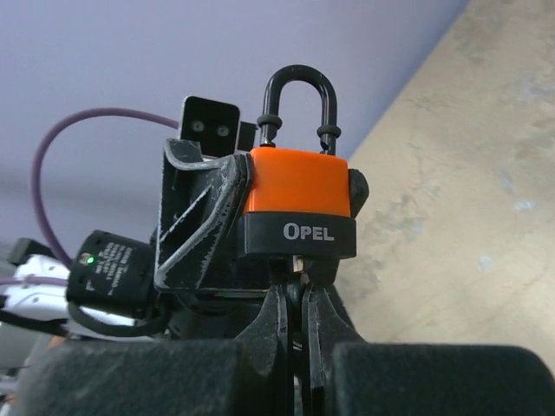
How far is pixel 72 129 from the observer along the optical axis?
0.590 metres

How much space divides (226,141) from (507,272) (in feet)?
0.960

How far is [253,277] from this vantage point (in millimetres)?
204

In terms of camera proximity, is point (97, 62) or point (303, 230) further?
point (97, 62)

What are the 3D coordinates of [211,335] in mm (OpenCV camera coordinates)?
(-49, 95, 281)

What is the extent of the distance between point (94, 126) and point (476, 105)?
1.804 ft

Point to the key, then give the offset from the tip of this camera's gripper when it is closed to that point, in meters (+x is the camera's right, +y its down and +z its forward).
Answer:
(297, 261), offset (-0.002, -0.008, -0.007)

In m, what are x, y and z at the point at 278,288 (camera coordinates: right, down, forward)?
(0.001, 0.026, 0.122)

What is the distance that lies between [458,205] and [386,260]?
11.9 cm

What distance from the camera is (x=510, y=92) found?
433 millimetres

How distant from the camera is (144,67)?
1.850ft

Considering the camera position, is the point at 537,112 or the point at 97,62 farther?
the point at 97,62

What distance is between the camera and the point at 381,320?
1.509 feet

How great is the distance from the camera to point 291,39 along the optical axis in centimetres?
57.8

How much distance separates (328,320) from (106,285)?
21.7cm

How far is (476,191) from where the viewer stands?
1.365ft

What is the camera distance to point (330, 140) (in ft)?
0.539
